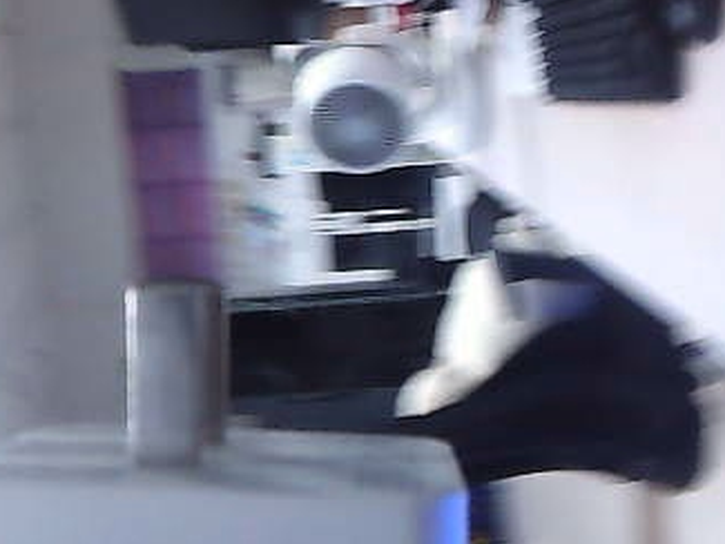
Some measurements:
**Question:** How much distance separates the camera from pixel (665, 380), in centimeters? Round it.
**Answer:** Somewhere near 200 centimeters.

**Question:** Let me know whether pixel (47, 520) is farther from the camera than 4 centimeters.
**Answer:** Yes

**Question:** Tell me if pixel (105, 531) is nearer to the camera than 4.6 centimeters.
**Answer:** No

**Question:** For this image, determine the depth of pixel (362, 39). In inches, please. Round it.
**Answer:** I'd say 70 inches.

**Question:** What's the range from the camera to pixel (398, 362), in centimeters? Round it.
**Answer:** Estimated at 456 centimeters.

